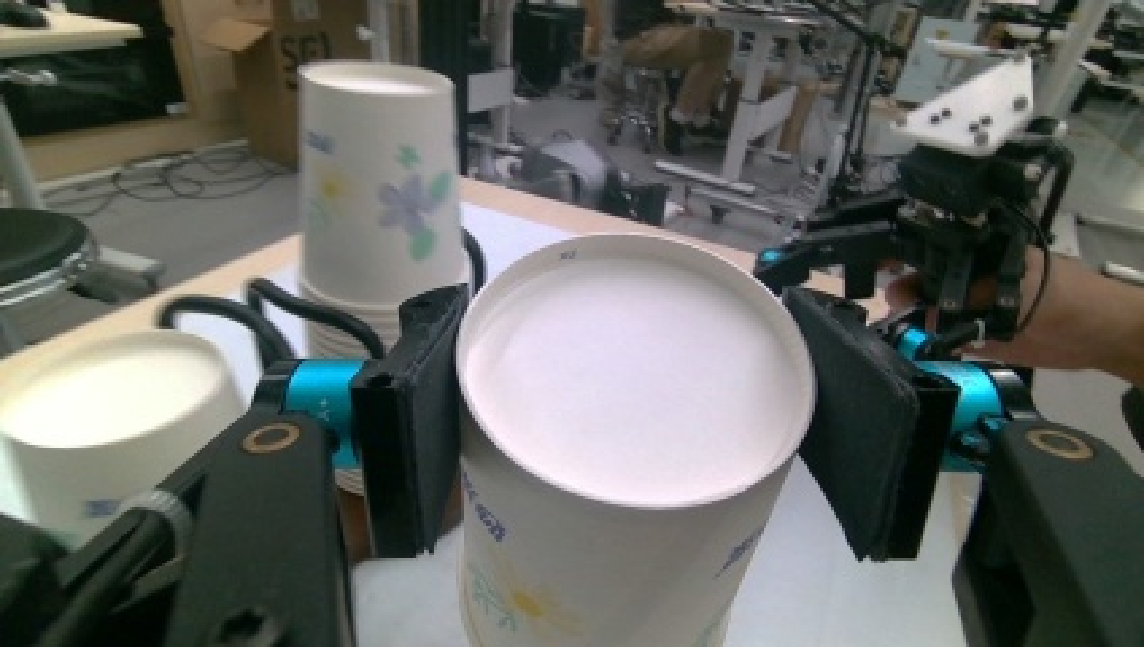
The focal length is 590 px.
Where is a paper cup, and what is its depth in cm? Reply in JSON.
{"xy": [384, 249], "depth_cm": 21.7}
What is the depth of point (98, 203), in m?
1.919
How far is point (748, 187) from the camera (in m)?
2.669
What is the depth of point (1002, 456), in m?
0.066
